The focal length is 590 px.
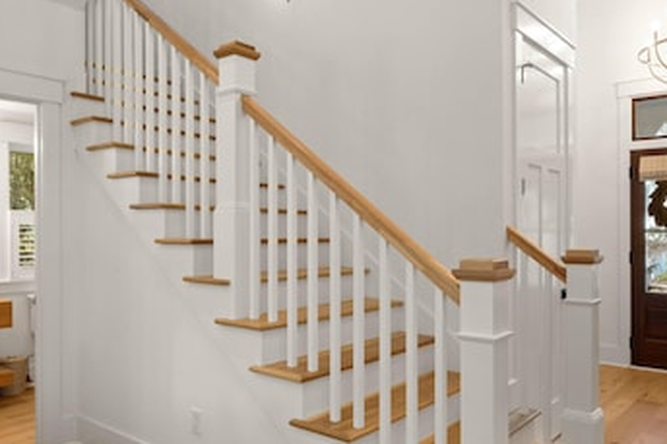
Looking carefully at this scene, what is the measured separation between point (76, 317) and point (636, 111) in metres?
5.10

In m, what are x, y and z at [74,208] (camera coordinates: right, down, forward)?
(-1.57, -0.08, 3.72)

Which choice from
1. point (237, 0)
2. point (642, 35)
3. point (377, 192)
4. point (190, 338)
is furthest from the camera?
point (642, 35)

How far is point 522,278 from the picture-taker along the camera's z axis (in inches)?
126

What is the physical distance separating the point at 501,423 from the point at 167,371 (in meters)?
1.82

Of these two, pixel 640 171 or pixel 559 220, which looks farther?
pixel 640 171

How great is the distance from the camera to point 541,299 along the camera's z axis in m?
3.26

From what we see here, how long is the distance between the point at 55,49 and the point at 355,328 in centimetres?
268

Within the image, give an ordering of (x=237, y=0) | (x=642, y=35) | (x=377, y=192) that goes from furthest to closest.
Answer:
(x=642, y=35) > (x=237, y=0) > (x=377, y=192)

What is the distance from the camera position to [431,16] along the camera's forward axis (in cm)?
322

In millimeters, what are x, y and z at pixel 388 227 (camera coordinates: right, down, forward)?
(212, 23, 2218)

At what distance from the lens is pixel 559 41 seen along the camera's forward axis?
3670 millimetres

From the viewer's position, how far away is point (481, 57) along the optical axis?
9.95 feet

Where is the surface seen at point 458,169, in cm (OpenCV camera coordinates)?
(67, -28, 313)

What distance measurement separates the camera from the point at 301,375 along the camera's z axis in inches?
94.0

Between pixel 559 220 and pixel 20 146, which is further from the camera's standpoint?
pixel 20 146

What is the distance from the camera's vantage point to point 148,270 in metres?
3.22

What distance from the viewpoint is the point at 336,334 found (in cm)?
231

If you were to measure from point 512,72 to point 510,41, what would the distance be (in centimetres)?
16

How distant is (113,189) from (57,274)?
76 centimetres

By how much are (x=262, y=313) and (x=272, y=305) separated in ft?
1.09

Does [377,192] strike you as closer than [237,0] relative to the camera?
Yes

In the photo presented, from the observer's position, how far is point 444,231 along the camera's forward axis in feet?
10.5
